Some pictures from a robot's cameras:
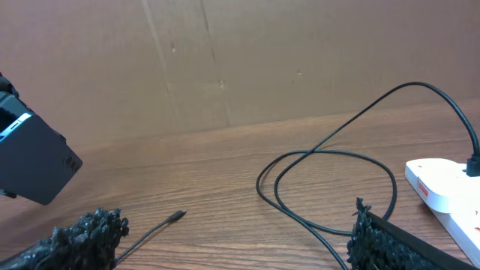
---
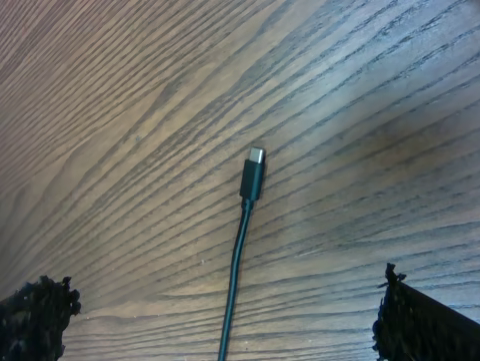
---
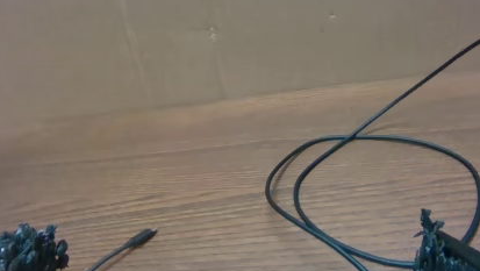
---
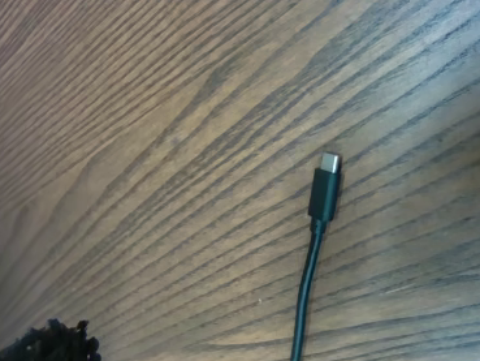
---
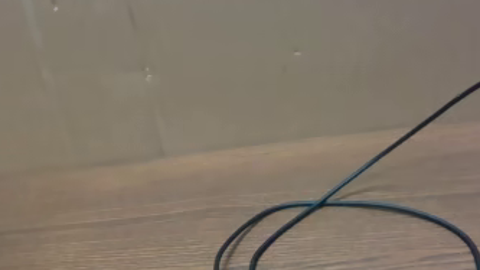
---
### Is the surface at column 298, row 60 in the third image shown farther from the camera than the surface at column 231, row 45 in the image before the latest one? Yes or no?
yes

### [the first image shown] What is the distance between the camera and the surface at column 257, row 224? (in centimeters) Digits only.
33.4

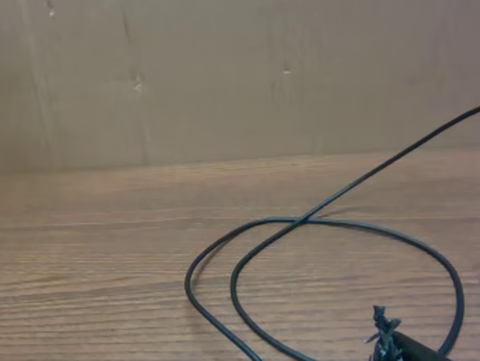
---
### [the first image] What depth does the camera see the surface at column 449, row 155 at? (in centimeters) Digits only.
37.6

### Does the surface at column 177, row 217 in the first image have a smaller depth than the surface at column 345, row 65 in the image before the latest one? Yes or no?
yes

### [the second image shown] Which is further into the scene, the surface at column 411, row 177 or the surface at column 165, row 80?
surface at column 165, row 80

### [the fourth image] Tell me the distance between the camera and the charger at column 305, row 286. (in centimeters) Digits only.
18.2

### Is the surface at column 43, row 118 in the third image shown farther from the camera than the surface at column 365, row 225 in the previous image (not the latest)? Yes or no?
yes

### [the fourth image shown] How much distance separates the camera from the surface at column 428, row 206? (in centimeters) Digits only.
15.3

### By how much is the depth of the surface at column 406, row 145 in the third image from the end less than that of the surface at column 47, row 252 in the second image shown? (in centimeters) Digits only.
11.7

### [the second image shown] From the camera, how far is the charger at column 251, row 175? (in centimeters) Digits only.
17.3

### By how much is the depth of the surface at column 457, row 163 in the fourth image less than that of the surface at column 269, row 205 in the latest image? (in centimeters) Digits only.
37.2

